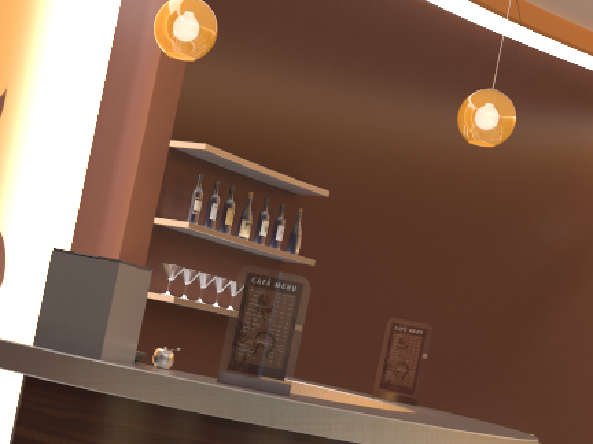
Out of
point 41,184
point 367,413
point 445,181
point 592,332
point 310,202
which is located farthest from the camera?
point 592,332

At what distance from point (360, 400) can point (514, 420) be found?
3760 mm

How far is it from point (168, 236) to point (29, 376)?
10.1 feet

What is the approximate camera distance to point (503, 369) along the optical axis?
9.27 meters

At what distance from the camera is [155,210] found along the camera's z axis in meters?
6.88

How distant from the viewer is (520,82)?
9277 millimetres

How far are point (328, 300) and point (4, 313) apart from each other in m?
2.29

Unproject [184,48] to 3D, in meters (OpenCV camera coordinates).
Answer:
(-0.52, -0.80, 5.69)

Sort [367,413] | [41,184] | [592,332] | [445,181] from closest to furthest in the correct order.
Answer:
[367,413]
[41,184]
[445,181]
[592,332]

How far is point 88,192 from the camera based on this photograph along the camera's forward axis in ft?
26.2

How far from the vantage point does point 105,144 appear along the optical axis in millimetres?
7995

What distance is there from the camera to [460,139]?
8.95 m

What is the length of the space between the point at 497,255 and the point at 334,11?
7.70 ft

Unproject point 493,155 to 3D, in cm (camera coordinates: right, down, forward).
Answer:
(144, -48, 915)

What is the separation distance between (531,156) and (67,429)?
20.0 feet

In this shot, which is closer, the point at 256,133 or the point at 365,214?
the point at 256,133

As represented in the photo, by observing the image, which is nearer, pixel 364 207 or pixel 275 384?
pixel 275 384

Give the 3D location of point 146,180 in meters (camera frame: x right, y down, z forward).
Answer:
(-0.86, -0.24, 6.96)

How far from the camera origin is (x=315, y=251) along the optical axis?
8091mm

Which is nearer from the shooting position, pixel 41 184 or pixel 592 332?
pixel 41 184

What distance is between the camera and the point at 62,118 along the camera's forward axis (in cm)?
723

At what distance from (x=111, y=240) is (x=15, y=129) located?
127cm

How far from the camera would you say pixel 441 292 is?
891 cm
